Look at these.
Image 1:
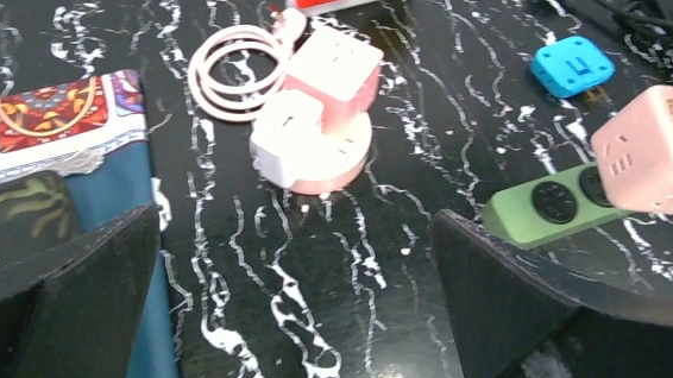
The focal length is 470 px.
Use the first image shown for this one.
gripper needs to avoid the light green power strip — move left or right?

Left

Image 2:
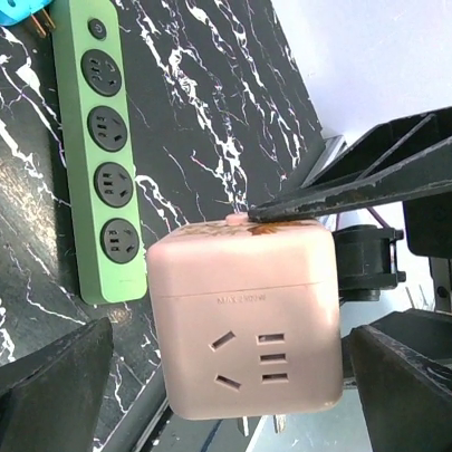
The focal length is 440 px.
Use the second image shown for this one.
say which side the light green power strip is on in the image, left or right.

Left

